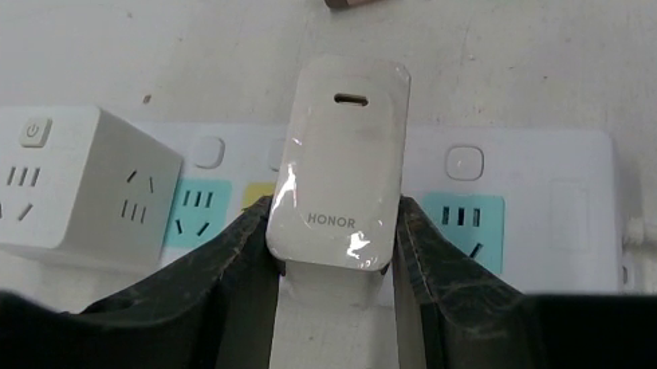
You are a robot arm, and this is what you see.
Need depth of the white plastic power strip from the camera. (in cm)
21.3 centimeters
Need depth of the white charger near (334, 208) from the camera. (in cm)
11.8 centimeters
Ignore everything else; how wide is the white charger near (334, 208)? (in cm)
2.8 centimeters
